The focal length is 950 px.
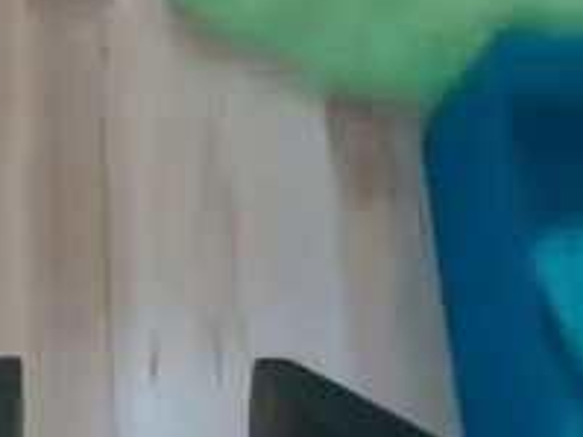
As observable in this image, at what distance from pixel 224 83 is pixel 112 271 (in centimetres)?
10.1

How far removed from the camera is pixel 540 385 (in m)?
0.355

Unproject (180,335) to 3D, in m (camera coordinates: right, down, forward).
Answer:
(-0.044, 0.046, 0.375)

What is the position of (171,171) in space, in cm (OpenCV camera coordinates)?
(-5.0, -2.0, 39.7)

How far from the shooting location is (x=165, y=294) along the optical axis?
0.379 metres

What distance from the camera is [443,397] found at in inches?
16.13

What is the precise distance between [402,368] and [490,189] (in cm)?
8.0

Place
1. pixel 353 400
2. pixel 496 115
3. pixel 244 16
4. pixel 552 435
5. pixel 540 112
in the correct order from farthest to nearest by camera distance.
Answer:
pixel 540 112, pixel 244 16, pixel 496 115, pixel 552 435, pixel 353 400

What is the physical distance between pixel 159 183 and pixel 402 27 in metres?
0.133

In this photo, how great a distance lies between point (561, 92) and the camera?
45.1 cm

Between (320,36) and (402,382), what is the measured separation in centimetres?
15.0

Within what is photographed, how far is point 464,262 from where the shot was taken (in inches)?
16.05

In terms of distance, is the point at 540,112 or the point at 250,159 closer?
the point at 250,159

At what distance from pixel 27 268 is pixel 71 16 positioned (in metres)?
0.116

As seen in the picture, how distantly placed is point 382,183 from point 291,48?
0.070 meters

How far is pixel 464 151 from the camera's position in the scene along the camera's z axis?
40.8 centimetres

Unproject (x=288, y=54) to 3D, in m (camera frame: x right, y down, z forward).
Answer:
(-0.003, -0.071, 0.427)

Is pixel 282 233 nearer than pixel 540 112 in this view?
Yes

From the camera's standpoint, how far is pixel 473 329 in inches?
15.73

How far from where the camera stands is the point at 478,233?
39.8 centimetres

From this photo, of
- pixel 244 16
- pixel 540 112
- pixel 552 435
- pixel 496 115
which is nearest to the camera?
pixel 552 435

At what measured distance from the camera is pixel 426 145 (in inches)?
17.32

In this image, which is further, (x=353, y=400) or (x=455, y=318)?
(x=455, y=318)
